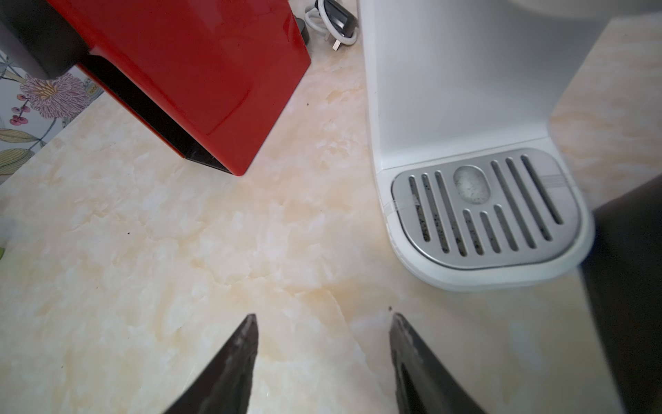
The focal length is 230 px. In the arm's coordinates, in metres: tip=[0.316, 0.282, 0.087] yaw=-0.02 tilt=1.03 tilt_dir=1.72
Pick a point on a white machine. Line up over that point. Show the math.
White machine: pixel (472, 66)
Where the gripper would land: (353, 337)
Gap right in the picture ≈ 0.089 m
Gap up in the picture ≈ 0.121 m
Picture right, in the arm's axes = (cos(yaw), sin(yaw)) = (cos(-0.02), sin(-0.02)) = (1.000, -0.020)
Picture up, in the arm's axes = (-sin(yaw), cos(yaw)) = (0.020, 1.000)
Move = gap right × picture right + gap up × picture up = 0.089 × (1.000, -0.020) + 0.121 × (0.020, 1.000) = (0.091, 0.119) m
Target = tip + move = (0.316, 0.282) + (0.091, 0.119) = (0.407, 0.401) m
Distance to move = √(0.091² + 0.119²) = 0.150 m
Lined up before the move (within 0.02 m)? 0.150 ≥ 0.02, so no
